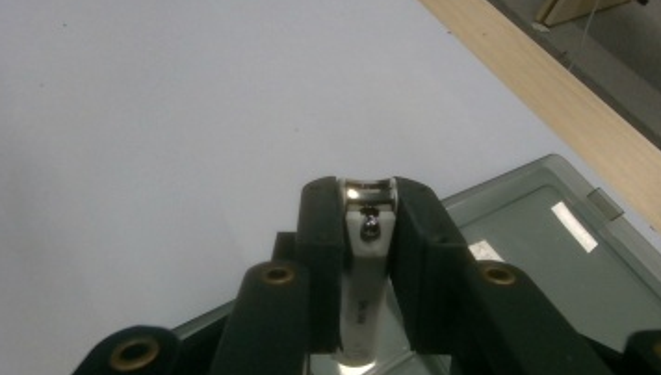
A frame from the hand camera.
the spot at pixel (630, 216) range from camera - 9.4 inches
nearer the camera, the spot at pixel (210, 130) or the nail clipper located at (364, 283) - the nail clipper located at (364, 283)
farther from viewpoint the spot at pixel (437, 86) vs the spot at pixel (36, 292) - the spot at pixel (437, 86)
line length the spot at pixel (541, 158) to the nail clipper located at (364, 283) - 7.8 inches
